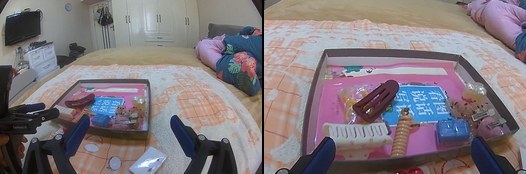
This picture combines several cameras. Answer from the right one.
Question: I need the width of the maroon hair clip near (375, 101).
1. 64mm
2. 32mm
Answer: 2.

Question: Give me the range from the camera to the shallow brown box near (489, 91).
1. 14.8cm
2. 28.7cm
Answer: 2.

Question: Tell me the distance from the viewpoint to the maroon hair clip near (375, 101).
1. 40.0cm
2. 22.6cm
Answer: 2.

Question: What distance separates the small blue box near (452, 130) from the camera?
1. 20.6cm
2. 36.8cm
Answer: 1.

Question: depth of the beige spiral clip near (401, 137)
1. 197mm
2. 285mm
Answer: 1.

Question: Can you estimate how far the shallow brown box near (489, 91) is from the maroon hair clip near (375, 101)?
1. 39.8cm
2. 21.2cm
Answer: 2.

